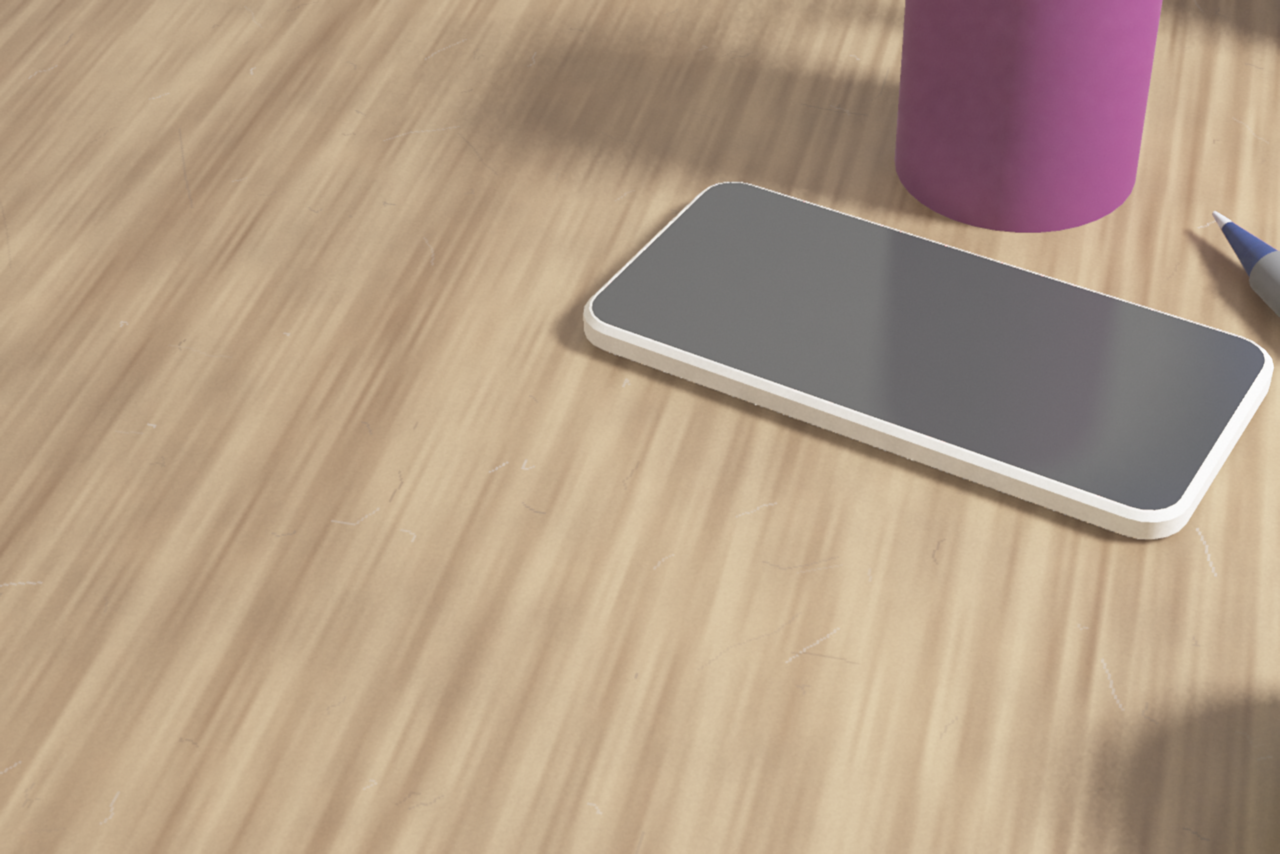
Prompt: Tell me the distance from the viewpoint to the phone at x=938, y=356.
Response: It's 535 mm away.

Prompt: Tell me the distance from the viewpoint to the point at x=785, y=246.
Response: It's 572 mm away.

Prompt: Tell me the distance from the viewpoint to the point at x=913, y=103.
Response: It's 588 mm away.

